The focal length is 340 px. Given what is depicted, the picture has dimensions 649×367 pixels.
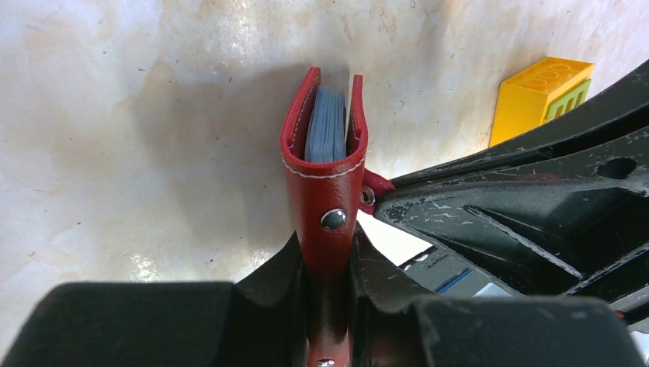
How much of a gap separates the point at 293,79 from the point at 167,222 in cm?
7.3

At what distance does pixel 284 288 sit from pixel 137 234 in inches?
2.89

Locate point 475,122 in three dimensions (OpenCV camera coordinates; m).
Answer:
(0.105, -0.042, 0.231)

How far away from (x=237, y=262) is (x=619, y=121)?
0.16 metres

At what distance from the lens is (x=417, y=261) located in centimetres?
26.7

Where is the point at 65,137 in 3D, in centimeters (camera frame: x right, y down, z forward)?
(-7.5, -1.3, 9.7)

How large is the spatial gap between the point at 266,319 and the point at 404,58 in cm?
14.4

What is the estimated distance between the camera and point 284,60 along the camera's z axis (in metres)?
0.13

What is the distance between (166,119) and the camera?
0.364 feet

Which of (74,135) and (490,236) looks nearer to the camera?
(74,135)

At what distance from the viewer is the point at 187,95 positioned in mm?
112

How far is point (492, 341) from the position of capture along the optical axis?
3.1 cm

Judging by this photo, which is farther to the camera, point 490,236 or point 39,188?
point 490,236

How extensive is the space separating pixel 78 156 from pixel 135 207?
0.03 metres

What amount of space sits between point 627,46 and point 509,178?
1.239 feet

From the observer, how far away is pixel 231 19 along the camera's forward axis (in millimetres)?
109

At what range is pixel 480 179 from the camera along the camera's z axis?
0.12 m

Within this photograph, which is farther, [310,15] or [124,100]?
[310,15]

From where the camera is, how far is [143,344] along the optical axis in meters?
0.03

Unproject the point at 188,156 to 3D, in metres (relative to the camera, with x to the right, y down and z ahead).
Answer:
(-0.049, -0.010, 0.121)

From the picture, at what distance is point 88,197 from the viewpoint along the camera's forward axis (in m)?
0.11

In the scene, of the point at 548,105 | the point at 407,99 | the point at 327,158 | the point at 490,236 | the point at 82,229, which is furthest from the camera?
the point at 548,105

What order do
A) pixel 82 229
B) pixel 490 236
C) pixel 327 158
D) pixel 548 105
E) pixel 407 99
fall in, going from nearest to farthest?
pixel 327 158
pixel 82 229
pixel 490 236
pixel 407 99
pixel 548 105
